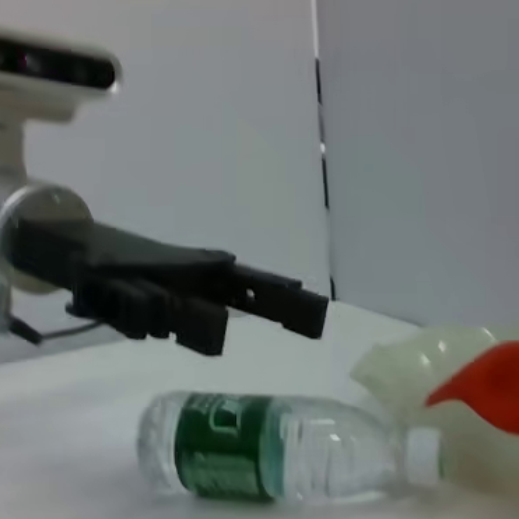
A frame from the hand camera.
1. Is the bottle's width under 0.1 meters?
yes
2. What's the range from the camera to the bottle? In m, please. Digits only.
0.47
3. Tell me the actual length of the bottle. In m, please. Digits only.
0.17
